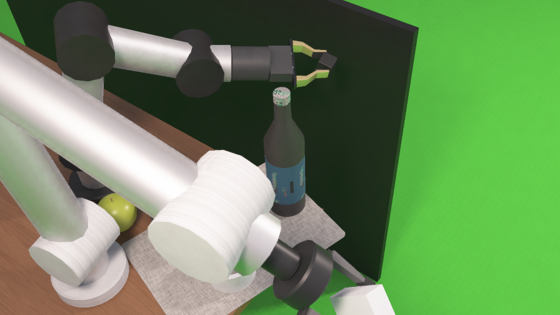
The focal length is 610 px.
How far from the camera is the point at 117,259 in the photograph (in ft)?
3.738

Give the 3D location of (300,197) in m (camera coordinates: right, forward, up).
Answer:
(0.040, 1.204, -0.079)

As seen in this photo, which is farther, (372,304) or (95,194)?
(95,194)

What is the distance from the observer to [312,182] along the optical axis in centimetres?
177.9

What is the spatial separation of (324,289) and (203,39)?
653mm

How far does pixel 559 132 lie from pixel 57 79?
6.784ft

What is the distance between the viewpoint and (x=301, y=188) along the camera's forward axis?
1189mm

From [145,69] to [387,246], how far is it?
115.9 centimetres

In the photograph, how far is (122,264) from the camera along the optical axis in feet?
3.709

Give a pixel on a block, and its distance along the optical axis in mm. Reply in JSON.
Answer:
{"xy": [327, 62], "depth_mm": 1236}

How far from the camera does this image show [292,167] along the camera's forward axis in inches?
44.29

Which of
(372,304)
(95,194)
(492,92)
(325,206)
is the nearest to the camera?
(372,304)

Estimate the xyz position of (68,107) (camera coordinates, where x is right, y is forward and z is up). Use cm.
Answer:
(-24.8, 71.0, 5.9)

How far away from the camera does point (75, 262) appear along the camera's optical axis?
1014mm

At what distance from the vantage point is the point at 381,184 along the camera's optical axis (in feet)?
5.190

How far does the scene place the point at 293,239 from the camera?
119.5 centimetres

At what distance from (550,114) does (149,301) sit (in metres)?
1.866

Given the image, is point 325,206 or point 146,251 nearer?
point 146,251

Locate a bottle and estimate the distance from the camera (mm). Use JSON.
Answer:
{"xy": [285, 157], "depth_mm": 1101}
